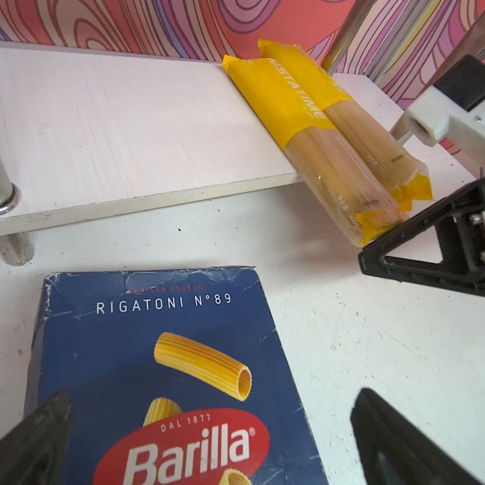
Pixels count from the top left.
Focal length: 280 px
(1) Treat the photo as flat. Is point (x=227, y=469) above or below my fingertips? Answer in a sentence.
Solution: In the photo, point (x=227, y=469) is below the fingertips.
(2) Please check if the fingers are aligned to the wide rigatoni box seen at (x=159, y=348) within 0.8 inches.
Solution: no
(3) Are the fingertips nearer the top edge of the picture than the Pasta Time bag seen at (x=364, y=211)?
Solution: No.
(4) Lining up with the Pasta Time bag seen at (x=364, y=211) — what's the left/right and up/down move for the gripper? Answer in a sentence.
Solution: The offset is 5.5 inches to the right and 0.1 inches up.
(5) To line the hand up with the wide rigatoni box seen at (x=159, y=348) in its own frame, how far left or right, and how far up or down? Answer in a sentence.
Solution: In the gripper's frame, pointing the fingers straight at the wide rigatoni box seen at (x=159, y=348) calls for a shift of 1.1 inches to the left and 1.4 inches down.
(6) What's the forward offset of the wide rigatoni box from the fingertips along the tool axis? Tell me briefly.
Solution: 2.4 inches ahead.
